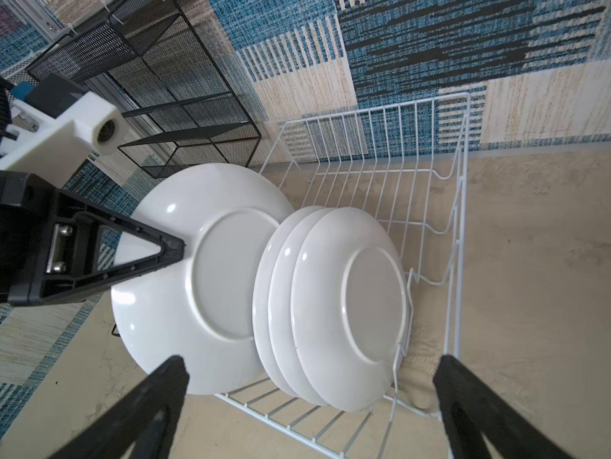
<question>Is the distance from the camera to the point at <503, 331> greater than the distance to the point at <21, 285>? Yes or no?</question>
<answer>Yes.</answer>
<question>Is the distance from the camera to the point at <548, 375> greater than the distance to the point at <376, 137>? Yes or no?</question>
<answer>No.</answer>
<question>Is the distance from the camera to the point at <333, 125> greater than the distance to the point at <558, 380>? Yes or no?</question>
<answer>Yes.</answer>
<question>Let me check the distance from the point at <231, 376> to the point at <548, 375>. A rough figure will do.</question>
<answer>0.32m.</answer>
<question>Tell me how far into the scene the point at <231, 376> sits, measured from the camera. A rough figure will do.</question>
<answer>0.23m.</answer>
